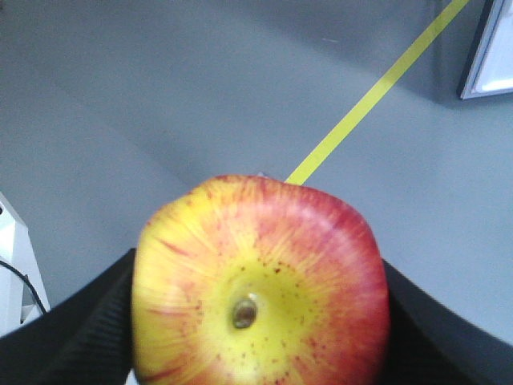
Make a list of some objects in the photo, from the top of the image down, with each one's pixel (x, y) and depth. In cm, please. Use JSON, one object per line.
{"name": "white panel", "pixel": [495, 74], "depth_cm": 116.8}
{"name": "yellow tape strip", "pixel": [309, 164], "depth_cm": 130.1}

